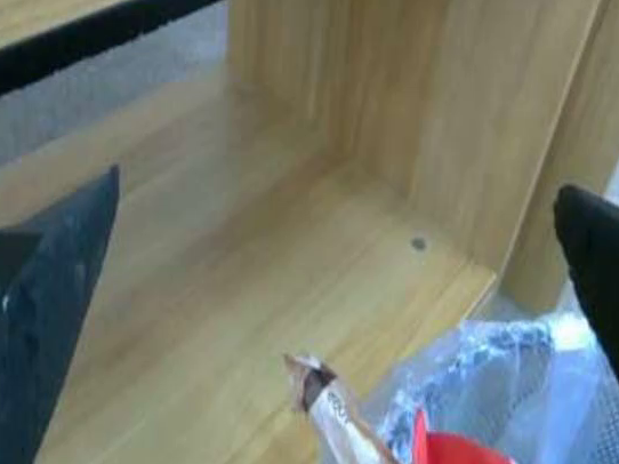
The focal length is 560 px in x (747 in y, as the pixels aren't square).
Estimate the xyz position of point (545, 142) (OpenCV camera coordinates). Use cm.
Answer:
(19.6, -5.6, 46.5)

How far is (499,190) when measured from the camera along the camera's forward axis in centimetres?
50.5

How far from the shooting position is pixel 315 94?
2.062ft

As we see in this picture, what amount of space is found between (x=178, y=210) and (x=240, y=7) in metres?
0.24

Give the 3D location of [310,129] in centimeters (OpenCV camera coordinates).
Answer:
(0.0, -8.9, 63.9)

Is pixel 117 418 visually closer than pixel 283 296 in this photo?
Yes

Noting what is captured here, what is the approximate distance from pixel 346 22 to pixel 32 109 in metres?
0.44

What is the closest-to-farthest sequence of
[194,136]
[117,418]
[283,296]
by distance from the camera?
[117,418] → [283,296] → [194,136]

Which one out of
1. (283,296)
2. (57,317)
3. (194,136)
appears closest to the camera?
(57,317)

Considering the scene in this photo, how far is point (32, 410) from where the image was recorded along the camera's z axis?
0.09m

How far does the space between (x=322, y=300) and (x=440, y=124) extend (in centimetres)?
17.0

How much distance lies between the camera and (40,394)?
0.09 meters

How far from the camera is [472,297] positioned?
1.680 ft

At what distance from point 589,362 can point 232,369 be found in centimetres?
25.9

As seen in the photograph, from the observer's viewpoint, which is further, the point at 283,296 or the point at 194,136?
the point at 194,136

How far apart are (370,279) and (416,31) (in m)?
0.18

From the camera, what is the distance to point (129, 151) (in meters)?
0.58

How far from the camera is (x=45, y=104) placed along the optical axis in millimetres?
743

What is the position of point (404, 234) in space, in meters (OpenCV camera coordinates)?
(0.093, 0.002, 0.549)

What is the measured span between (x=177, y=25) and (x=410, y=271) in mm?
587

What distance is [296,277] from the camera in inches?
19.68

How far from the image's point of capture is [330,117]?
62.1 centimetres
